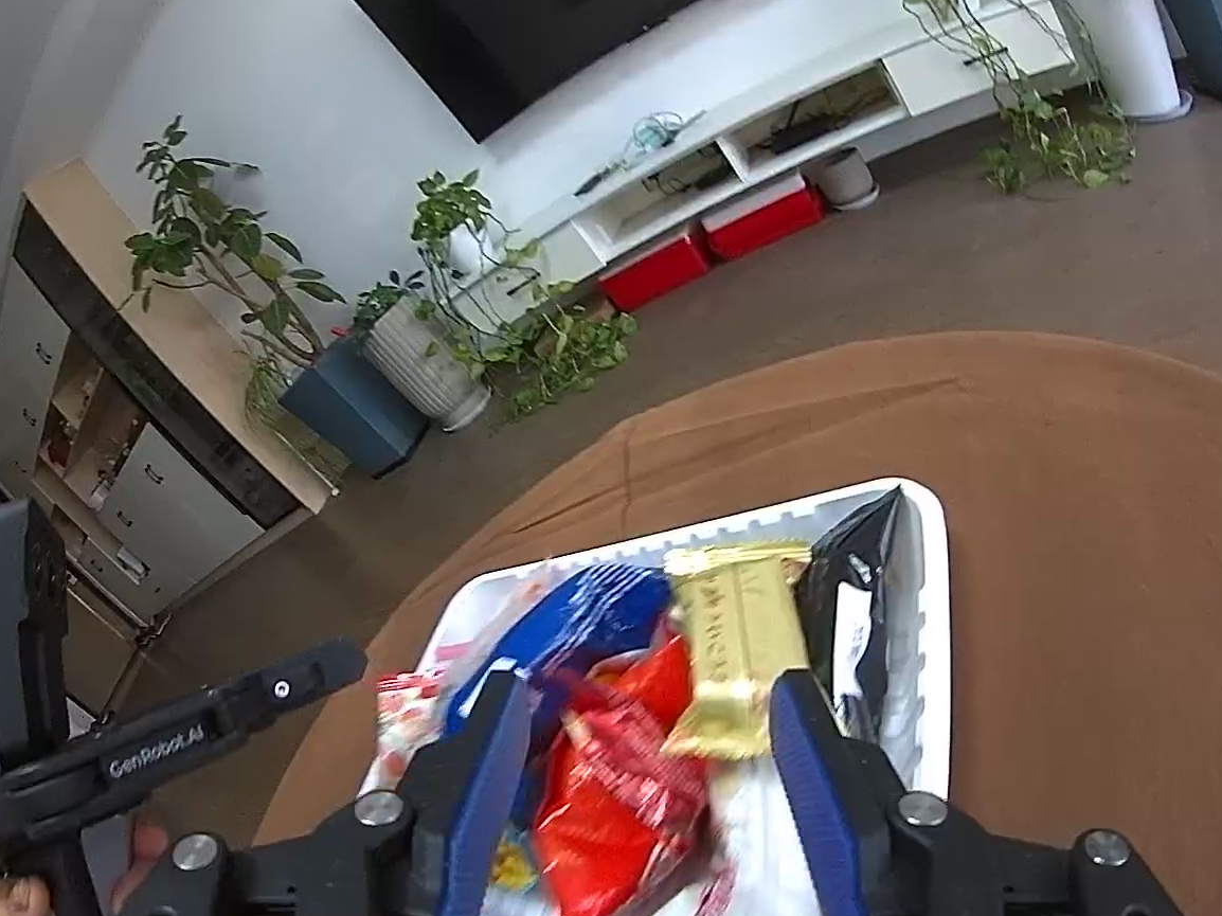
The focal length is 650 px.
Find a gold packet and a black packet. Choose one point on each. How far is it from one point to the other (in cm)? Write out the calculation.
Gold packet: at (739, 610), depth ~ 20.1 cm
Black packet: at (845, 572), depth ~ 21.7 cm
Difference across the image ~ 4.1 cm
Depth difference = 21.7 - 20.1 = 1.6 cm
Distance = sqrt(difference across the image**2 + depth difference**2) = sqrt(4.1**2 + 1.6**2) = 4.4 cm
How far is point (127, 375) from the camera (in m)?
2.341
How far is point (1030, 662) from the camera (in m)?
0.192
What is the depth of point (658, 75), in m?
1.632
